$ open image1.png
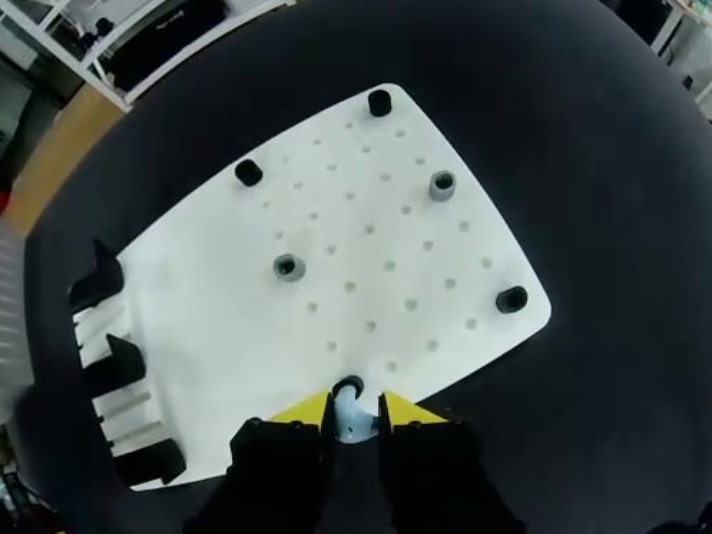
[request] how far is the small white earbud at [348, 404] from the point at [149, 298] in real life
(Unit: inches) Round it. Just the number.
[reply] 6
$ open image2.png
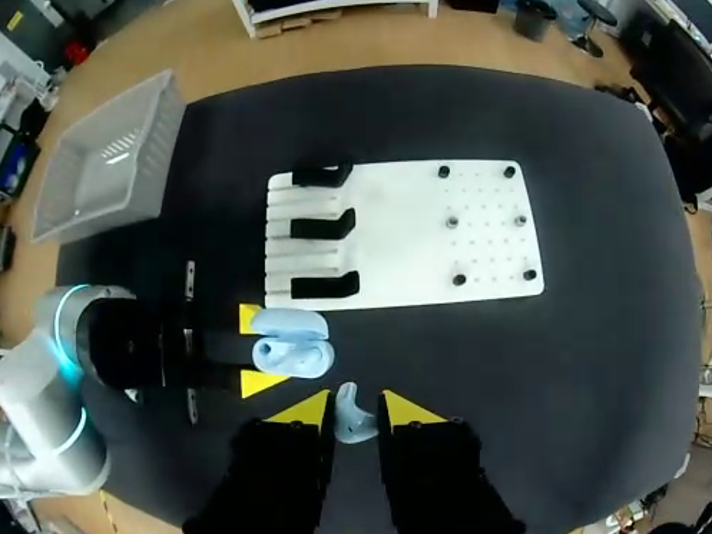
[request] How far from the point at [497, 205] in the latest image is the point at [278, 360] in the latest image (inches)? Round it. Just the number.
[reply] 11
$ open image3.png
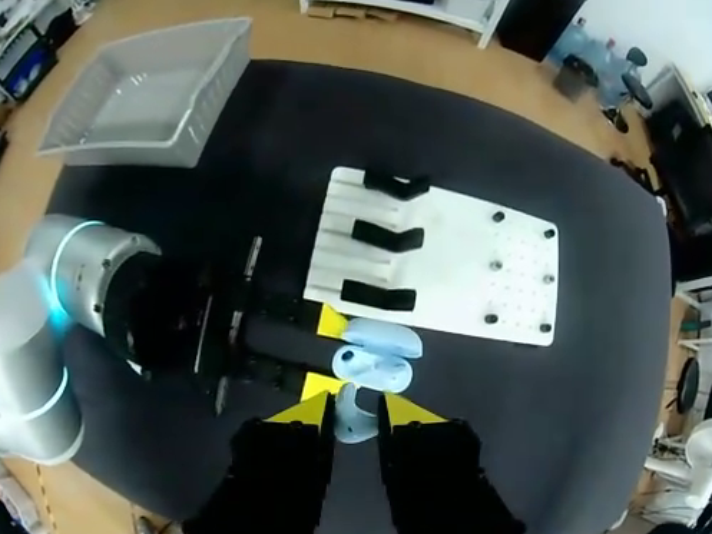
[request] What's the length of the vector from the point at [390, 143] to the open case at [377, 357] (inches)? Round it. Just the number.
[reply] 11
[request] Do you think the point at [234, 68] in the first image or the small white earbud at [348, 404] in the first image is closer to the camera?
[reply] small white earbud at [348, 404] in the first image
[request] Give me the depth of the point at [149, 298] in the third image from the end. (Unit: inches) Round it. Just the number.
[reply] 6
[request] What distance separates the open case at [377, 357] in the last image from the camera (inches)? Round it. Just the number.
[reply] 7
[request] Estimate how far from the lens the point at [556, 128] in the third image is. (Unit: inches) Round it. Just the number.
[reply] 52
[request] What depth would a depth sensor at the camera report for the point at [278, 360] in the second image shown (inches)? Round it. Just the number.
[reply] 7
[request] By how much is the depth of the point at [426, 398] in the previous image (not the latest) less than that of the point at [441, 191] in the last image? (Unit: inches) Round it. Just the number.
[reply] 2
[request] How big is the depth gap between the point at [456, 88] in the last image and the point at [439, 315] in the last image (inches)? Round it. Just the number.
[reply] 39
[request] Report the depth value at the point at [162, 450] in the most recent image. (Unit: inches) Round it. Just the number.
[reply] 10
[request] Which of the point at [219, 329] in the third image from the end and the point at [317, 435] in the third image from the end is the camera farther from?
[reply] point at [219, 329] in the third image from the end
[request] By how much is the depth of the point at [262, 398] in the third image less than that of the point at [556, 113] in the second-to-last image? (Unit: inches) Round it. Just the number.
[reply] 2
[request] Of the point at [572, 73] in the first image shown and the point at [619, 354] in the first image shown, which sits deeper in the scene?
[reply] point at [572, 73] in the first image shown
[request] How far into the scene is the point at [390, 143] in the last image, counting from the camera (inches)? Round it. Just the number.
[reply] 14
